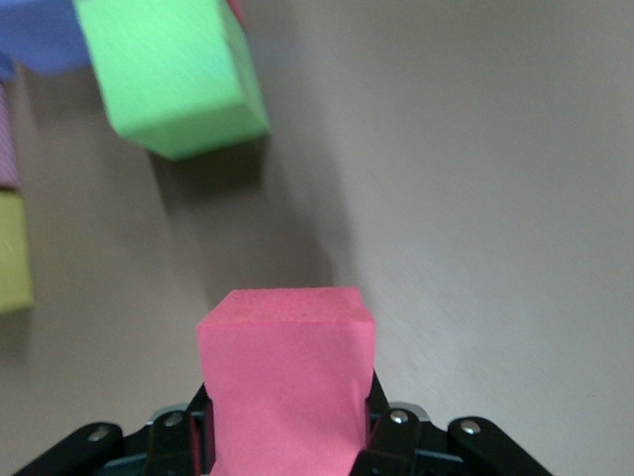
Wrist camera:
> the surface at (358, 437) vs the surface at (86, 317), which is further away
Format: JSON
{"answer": "surface at (86, 317)"}
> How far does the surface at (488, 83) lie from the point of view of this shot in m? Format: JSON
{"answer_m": 0.22}
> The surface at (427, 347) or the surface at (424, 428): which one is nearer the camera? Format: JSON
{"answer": "surface at (424, 428)"}
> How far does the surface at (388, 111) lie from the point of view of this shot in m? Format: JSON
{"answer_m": 0.22}
